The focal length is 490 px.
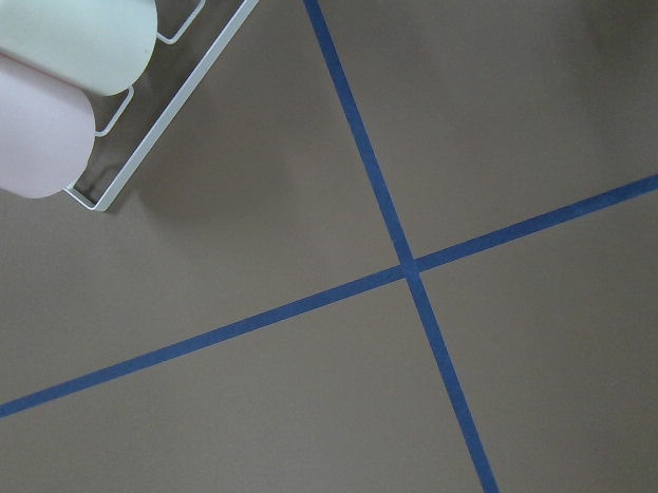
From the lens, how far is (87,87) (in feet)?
0.932

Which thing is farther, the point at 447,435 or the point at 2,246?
the point at 2,246

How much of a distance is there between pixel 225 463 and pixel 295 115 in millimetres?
263

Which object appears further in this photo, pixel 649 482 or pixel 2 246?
pixel 2 246

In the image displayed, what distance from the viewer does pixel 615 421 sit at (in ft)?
1.064

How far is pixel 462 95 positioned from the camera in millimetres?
344

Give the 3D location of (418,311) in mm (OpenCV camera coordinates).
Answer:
(63, 46, 345)

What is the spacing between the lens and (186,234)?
0.372m

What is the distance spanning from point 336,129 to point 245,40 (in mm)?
97

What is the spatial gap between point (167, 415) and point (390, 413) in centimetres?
16.8

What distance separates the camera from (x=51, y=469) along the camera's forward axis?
385 mm

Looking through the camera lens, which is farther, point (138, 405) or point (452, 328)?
point (138, 405)

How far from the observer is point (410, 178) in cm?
34.8

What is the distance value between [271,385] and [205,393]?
0.170 feet

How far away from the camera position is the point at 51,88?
0.883 ft

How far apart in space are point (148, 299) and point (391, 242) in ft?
0.620

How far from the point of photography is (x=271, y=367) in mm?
360

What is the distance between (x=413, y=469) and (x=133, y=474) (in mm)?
212

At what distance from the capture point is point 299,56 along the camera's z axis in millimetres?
362

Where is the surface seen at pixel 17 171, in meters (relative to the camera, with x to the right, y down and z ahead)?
(-0.174, -0.042, 0.274)

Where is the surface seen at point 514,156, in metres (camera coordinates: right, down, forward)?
(0.128, -0.062, 0.338)
